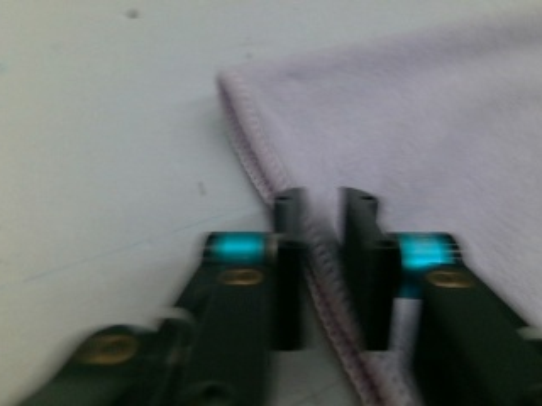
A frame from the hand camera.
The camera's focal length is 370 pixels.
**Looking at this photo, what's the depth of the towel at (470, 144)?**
14.3 cm

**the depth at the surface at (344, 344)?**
8.3 cm

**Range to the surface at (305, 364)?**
8.6 cm

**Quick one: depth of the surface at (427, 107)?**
15.2 cm

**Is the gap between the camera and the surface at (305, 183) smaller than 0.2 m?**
yes

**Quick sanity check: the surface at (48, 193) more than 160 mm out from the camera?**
no

